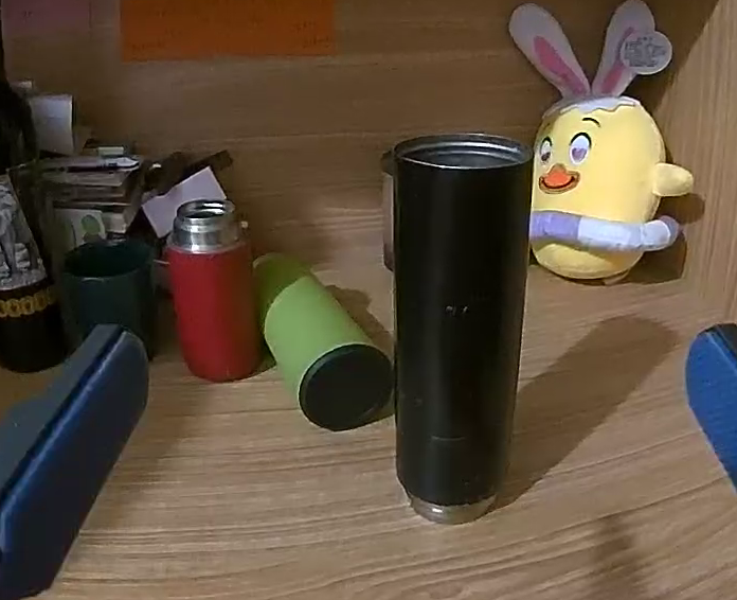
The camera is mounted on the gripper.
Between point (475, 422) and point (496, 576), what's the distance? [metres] The distance from point (475, 422) to point (496, 576) is 0.09 m.
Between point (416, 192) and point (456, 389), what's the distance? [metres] The distance from point (416, 192) to point (456, 389) is 0.10 m.
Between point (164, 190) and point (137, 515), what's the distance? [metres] The distance from point (164, 190) to point (137, 515) is 0.30 m.
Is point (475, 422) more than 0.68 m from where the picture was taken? No
